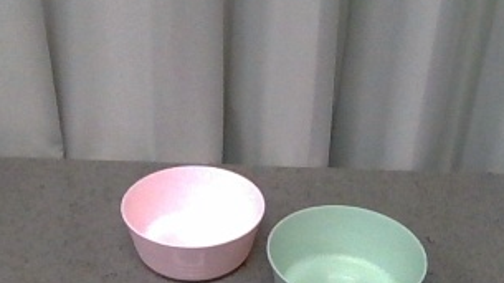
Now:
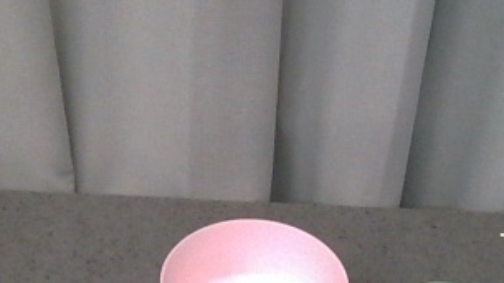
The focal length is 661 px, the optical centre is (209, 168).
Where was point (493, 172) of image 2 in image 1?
[401, 138]
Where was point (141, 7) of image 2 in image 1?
[112, 4]
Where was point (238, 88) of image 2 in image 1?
[190, 68]
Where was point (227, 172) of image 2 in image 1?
[185, 139]
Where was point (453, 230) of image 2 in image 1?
[368, 183]
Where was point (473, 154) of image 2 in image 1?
[385, 123]
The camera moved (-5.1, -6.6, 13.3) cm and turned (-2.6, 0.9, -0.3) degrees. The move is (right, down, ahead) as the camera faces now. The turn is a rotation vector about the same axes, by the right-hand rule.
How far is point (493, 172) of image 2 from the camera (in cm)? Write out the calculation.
Match in image 1: (401, 138)
Lens distortion: small
Without the rotation = (401, 138) rotated by (2.6, -0.9, 0.3) degrees = (391, 109)
Disparity in x = 391 − 493 = -102 px
Pixels from centre = 391 − 209 = 182 px
Depth = (focal length × move right − pixels from centre × move ahead) ÷ disparity = (661 × (-5.1) − 182 × 13.3) ÷ (-102) = (-3371.1 − 2420.6) ÷ (-102) = -5791.7 ÷ (-102) = 56.8 cm
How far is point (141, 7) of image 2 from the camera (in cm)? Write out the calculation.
Match in image 1: (112, 4)
Lens distortion: small
Without the rotation = (112, 4) rotated by (2.6, -0.9, 0.3) degrees = (101, -29)
Disparity in x = 101 − 141 = -40 px
Pixels from centre = 101 − 209 = -108 px
Depth = (focal length × move right − pixels from centre × move ahead) ÷ disparity = (661 × (-5.1) − (-108) × 13.3) ÷ (-40) = (-3371.1 − (-1436.4)) ÷ (-40) = -1934.7 ÷ (-40) = 48.4 cm
